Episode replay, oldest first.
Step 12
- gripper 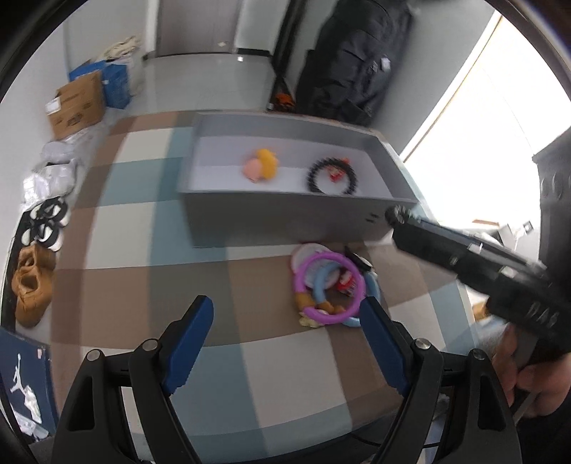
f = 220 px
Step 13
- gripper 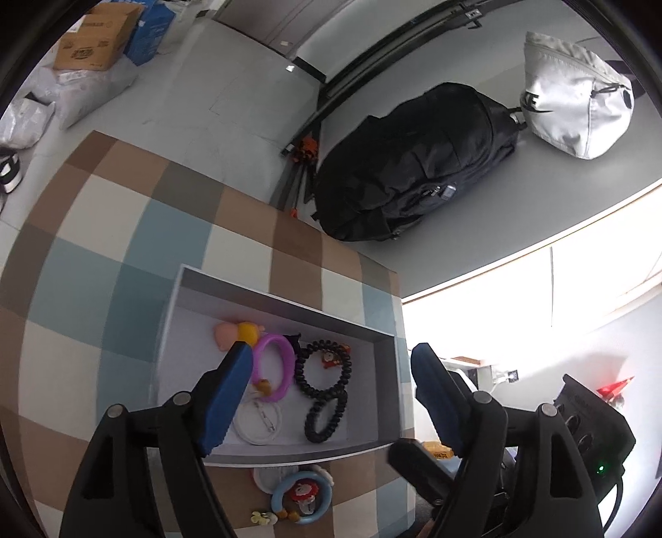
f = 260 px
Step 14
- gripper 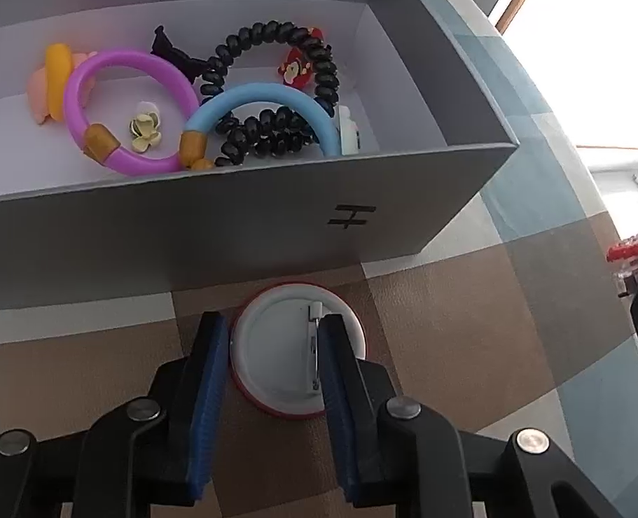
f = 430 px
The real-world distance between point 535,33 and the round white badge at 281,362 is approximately 45.6 centimeters.
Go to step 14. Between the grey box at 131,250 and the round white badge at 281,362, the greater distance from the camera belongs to the round white badge.
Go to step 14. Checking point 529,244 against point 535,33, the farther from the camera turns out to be point 535,33.
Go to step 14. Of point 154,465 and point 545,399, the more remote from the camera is point 545,399.
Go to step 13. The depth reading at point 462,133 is 32.2 centimeters.
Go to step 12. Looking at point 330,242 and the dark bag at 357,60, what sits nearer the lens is point 330,242.
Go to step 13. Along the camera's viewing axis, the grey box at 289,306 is 15.9 centimeters out.
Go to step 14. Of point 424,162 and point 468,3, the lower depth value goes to point 424,162.
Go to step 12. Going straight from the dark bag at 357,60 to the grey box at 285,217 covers 44.0 centimeters.
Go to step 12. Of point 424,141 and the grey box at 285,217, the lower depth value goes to the grey box at 285,217.
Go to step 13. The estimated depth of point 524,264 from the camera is 36.9 centimeters.
